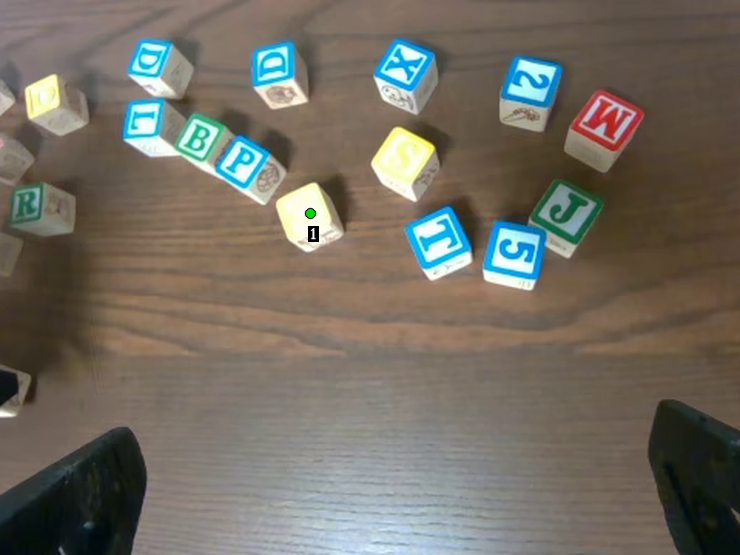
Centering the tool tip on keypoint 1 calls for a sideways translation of four centimetres left.
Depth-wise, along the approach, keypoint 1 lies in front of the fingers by twenty-three centimetres.
